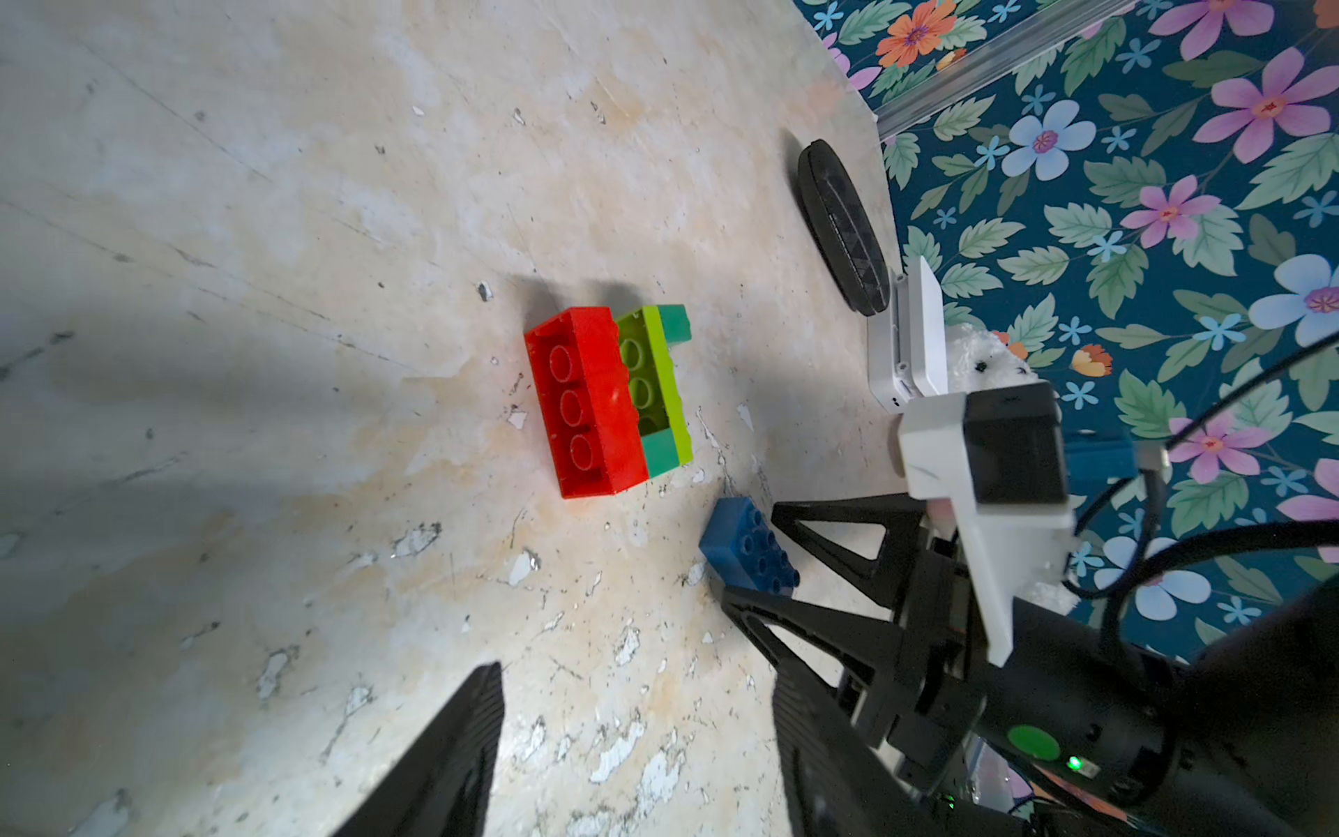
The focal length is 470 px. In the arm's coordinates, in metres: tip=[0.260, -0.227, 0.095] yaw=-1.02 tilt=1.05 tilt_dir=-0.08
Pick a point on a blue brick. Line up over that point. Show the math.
Blue brick: pixel (746, 556)
Spot straight below the gripper: (464, 646)
Error right in the picture ≈ 0.132 m
Error up in the picture ≈ 0.029 m
Picture right, in the arm's axes = (cos(yaw), sin(yaw)) = (cos(-1.02), sin(-1.02)) = (0.523, -0.852)
Picture up, in the arm's axes = (-sin(yaw), cos(yaw)) = (0.852, 0.523)
Move = error right · picture right + error up · picture up = 0.132 · (0.523, -0.852) + 0.029 · (0.852, 0.523) = (0.094, -0.097) m
Goal = tip + move = (0.260, -0.227) + (0.094, -0.097) = (0.354, -0.324) m
Distance to move = √(0.094² + (-0.097)²) = 0.135 m
Lined up already (within 0.02 m)? 0.135 ≥ 0.02, so no
